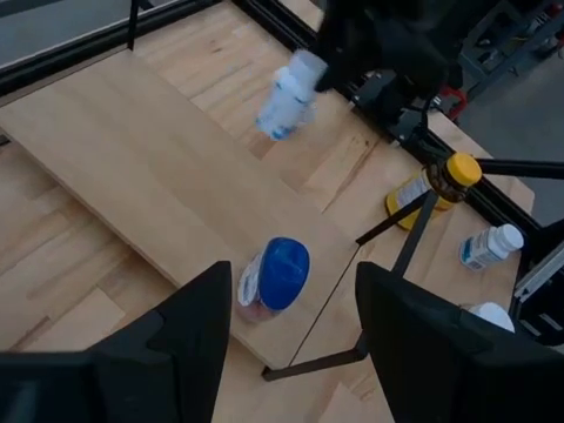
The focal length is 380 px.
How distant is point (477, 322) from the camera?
0.07 metres

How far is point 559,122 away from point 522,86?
16.63 inches

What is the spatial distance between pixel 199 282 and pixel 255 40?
0.69 m

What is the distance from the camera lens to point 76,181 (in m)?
0.38

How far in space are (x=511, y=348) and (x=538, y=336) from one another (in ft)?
3.00

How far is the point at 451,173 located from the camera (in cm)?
52.7

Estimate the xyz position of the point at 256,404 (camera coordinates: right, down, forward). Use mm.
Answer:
(-27, 204, 397)

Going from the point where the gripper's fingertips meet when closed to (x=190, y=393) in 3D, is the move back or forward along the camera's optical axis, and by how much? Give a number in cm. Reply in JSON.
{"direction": "back", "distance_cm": 4.5}

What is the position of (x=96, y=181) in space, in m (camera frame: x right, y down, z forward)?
(-0.195, -0.032, 0.390)

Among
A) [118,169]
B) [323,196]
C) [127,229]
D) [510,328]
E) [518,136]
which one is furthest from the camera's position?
[518,136]

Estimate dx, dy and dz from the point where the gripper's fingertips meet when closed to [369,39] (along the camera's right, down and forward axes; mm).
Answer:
(65, -158, 198)

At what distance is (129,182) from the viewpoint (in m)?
0.41

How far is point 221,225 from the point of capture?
42.8 centimetres

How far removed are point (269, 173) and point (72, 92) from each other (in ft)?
0.83

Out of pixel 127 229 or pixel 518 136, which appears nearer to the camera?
pixel 127 229

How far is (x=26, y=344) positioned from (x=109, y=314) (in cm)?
7.6

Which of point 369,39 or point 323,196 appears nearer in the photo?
point 369,39

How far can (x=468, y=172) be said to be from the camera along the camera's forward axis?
528 mm

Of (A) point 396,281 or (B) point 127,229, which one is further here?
(B) point 127,229

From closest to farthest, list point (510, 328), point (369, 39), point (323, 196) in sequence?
point (369, 39)
point (510, 328)
point (323, 196)

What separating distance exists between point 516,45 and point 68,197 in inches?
148.40

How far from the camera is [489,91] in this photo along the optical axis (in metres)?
3.00

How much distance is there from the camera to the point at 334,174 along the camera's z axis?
1.991 ft

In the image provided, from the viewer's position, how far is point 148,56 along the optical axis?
0.56 metres

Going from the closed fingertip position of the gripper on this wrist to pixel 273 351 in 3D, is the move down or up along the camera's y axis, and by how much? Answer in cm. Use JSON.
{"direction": "down", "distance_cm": 12.2}

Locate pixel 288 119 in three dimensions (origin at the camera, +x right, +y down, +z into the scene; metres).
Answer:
(0.006, -0.093, 0.384)

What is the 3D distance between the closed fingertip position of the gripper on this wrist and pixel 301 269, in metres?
0.23
